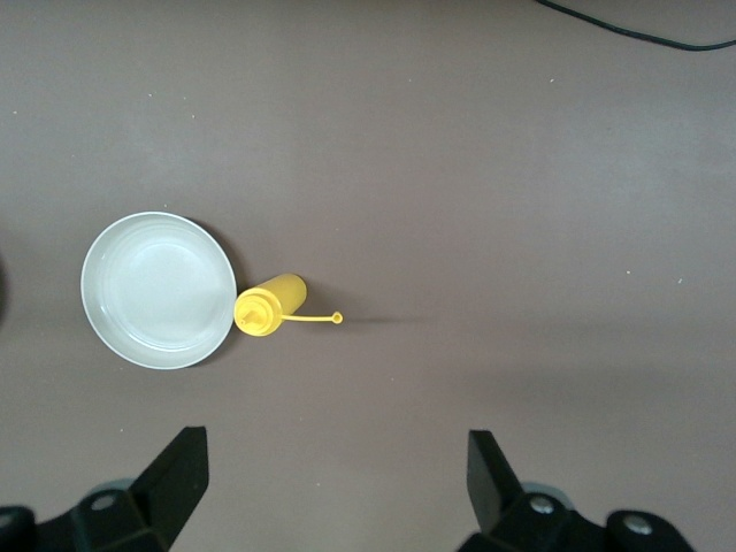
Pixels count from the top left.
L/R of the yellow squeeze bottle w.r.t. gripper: Left
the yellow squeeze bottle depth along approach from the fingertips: 11 inches
